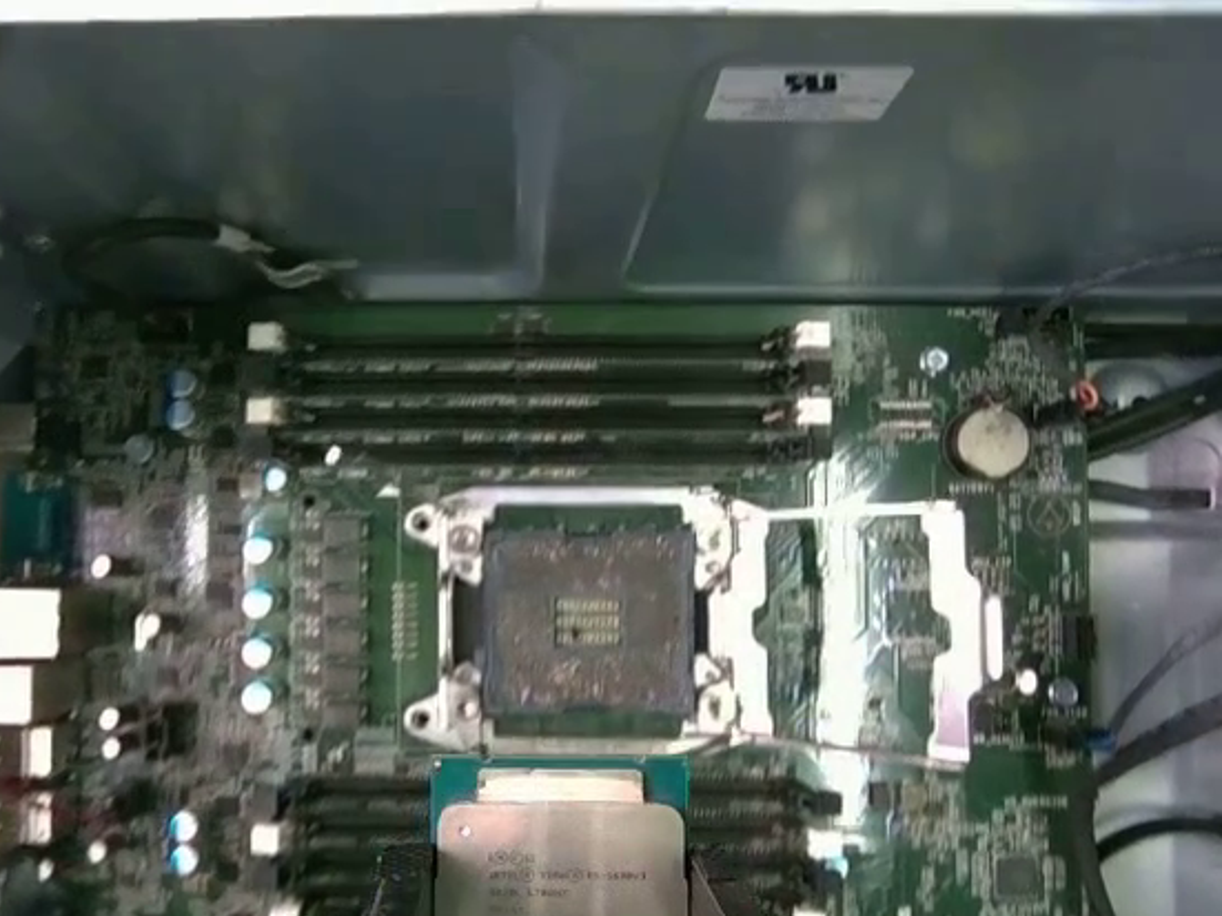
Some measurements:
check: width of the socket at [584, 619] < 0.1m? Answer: yes
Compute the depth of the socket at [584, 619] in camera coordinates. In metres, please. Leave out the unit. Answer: 0.247
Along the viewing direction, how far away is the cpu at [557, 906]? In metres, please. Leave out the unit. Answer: 0.149
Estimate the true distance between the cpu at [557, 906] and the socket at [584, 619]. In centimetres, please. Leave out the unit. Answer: 10.6
